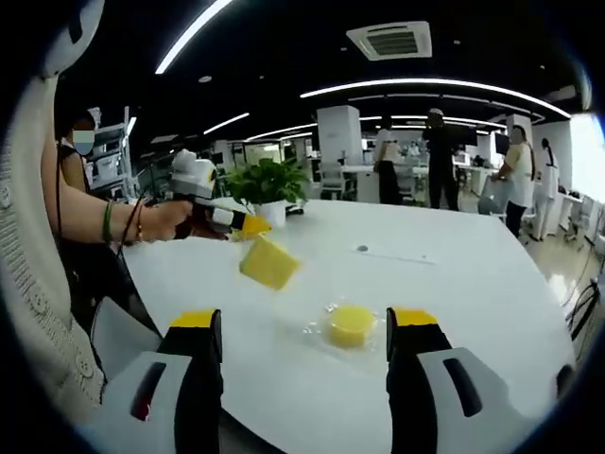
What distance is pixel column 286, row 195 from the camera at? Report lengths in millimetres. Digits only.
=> 853
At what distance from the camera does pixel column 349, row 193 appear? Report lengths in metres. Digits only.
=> 3.622
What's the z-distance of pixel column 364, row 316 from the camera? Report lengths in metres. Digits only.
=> 0.328
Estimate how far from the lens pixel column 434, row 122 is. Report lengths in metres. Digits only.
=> 2.036
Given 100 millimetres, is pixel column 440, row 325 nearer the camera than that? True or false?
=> false
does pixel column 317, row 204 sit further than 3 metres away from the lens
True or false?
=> false
